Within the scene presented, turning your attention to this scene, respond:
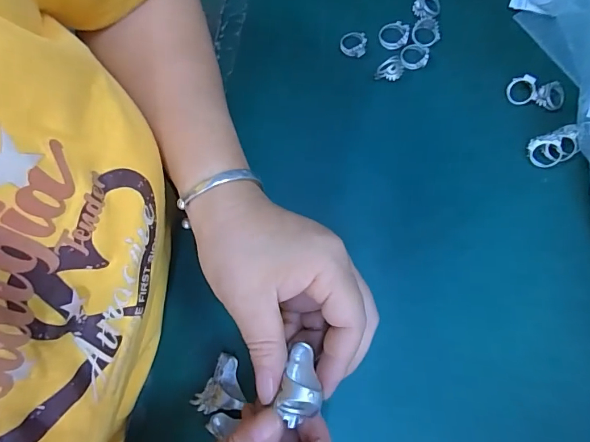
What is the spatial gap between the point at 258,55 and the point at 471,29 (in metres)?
0.176

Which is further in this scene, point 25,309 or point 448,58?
point 448,58

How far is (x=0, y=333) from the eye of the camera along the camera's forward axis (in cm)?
15.7

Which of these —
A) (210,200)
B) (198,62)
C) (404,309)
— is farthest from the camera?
(404,309)

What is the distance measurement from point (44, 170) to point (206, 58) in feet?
0.423

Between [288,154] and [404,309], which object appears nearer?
[404,309]

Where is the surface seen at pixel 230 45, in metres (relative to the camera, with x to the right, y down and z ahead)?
(-0.054, -0.147, 0.339)

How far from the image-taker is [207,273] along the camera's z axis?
20.8cm

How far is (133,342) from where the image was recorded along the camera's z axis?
0.224 metres

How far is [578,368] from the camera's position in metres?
0.282

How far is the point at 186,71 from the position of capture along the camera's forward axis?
0.237 m

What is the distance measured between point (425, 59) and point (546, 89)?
0.095m

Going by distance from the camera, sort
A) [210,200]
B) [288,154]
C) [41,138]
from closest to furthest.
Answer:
[41,138], [210,200], [288,154]

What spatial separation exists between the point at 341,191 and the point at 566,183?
16.9cm

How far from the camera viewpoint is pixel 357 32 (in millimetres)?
331

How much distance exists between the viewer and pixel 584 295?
29.2 centimetres

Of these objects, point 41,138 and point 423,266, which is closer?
point 41,138

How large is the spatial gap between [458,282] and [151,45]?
0.848 ft

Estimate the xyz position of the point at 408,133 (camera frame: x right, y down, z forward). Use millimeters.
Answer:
(89, -68, 315)

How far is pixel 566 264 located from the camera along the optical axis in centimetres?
29.6

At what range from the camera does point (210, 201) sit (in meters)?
0.211

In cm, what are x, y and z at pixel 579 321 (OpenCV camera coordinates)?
(20.4, 7.2, 28.9)

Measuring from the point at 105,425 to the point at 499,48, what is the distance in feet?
1.242
